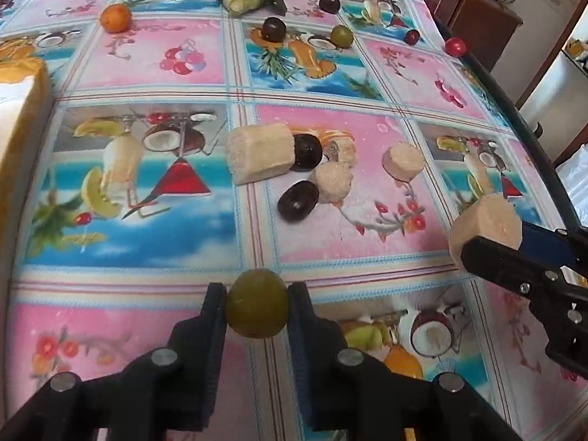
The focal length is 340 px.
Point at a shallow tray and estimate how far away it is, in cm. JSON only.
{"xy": [34, 87], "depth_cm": 17.3}
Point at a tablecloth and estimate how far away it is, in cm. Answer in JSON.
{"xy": [146, 76], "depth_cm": 24.5}
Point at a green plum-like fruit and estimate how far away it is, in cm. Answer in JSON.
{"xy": [258, 312], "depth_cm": 10.8}
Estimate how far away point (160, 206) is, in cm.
18.4
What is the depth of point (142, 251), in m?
0.17
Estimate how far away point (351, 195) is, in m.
0.21
